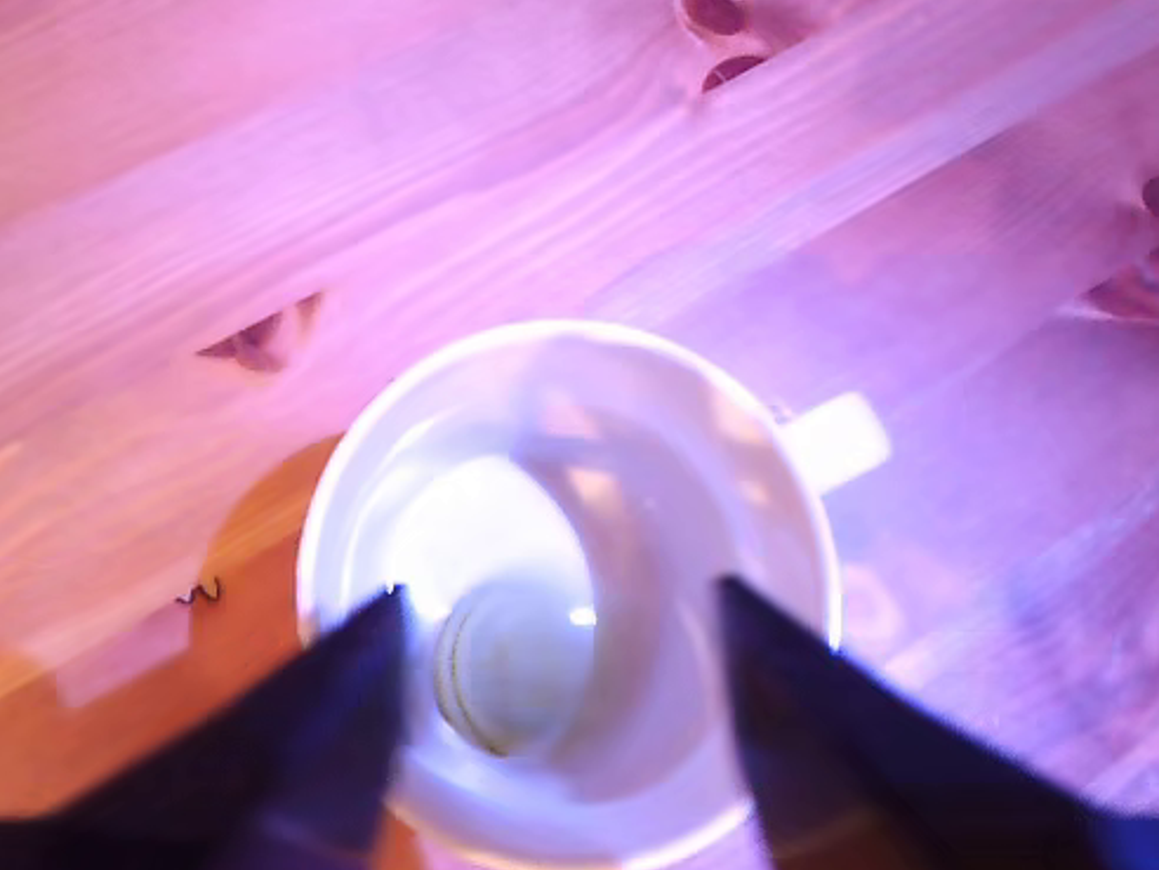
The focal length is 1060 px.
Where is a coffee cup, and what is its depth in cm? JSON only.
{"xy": [722, 508], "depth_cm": 18.7}
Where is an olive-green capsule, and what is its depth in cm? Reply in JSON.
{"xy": [510, 666], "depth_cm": 22.3}
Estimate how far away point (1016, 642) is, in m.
0.25
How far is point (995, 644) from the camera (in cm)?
24.8
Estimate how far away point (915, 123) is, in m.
0.28
